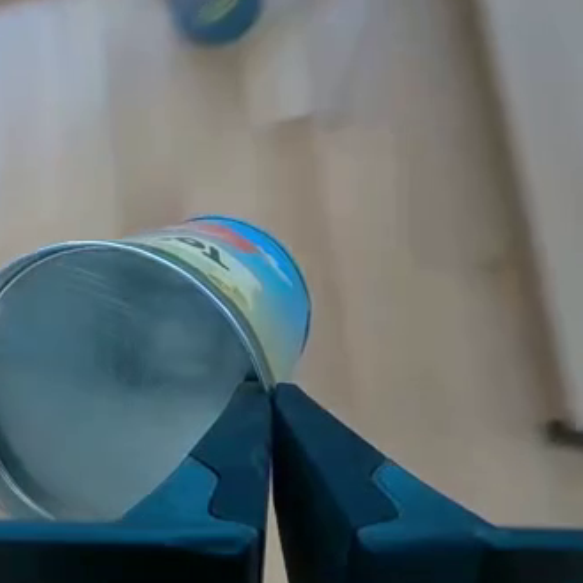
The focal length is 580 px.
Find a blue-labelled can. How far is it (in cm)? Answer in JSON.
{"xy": [217, 9], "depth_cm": 37.1}
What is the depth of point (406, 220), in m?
0.35
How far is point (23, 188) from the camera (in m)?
0.42
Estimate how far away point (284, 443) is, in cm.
8.6
